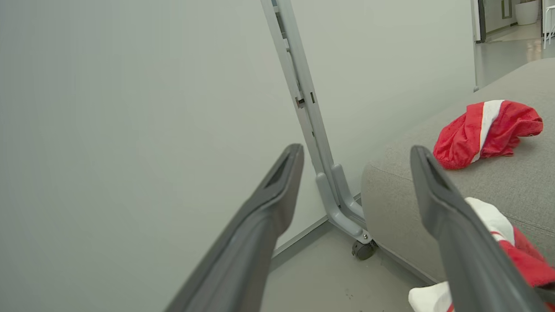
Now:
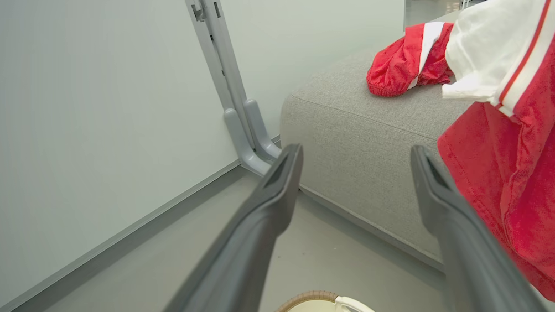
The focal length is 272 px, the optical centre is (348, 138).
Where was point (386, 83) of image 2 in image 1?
[450, 158]
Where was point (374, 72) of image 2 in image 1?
[439, 147]
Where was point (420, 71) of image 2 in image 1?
[481, 147]
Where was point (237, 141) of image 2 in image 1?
[326, 200]
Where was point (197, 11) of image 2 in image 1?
[299, 101]
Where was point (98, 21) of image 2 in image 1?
[233, 118]
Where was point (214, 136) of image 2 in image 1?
[308, 196]
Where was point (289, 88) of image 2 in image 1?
[368, 151]
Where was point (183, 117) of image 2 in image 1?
hidden
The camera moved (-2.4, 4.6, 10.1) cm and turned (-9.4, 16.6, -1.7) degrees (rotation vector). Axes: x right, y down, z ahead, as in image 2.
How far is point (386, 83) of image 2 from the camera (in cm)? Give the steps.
Same point in image 1: (450, 158)
Lens distortion: small
Corrected for the turn = (450, 158) rotated by (9.4, -16.6, 1.7) degrees = (367, 115)
Disparity in y = 115 - 83 = 32 px
Pixels from centre = 115 - 138 = -23 px
Depth = (focal length * move down - pixels from centre * move ahead) / disparity = (272 * 4.6 - (-23) * 10.1) / 32 = (1251.2 - (-232.3)) / 32 = 1483.5 / 32 = 46.4 cm
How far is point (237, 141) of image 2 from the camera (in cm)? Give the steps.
Same point in image 1: (326, 200)
Lens distortion: small
Corrected for the turn = (326, 200) rotated by (9.4, -16.6, 1.7) degrees = (242, 155)
Disparity in y = 155 - 141 = 14 px
Pixels from centre = 155 - 138 = 17 px
Depth = (focal length * move down - pixels from centre * move ahead) / disparity = (272 * 4.6 - 17 * 10.1) / 14 = (1251.2 - 171.7) / 14 = 1079.5 / 14 = 77.1 cm
